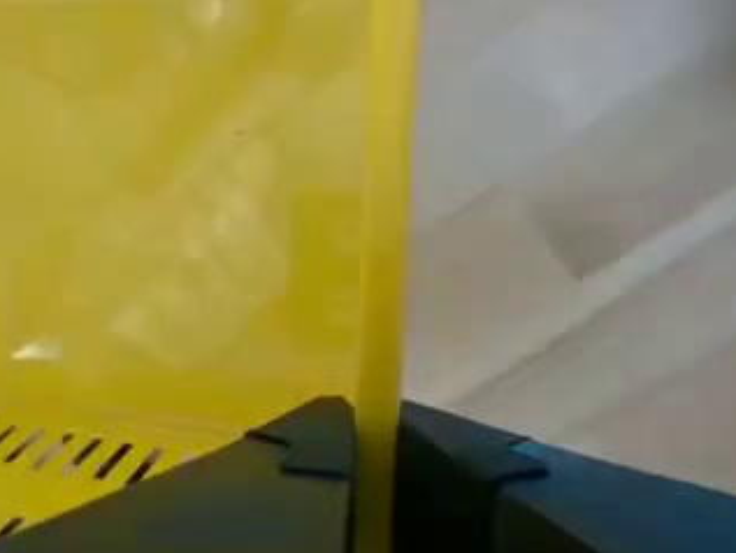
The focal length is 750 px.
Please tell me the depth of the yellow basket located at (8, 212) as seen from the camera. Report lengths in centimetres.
18.8 centimetres
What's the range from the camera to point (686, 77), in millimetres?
278 millimetres
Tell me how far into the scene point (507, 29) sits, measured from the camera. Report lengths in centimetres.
29.0 centimetres
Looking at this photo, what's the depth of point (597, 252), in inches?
11.1 inches
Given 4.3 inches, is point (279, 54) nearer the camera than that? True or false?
false
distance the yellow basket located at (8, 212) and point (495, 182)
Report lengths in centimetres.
17.5 centimetres
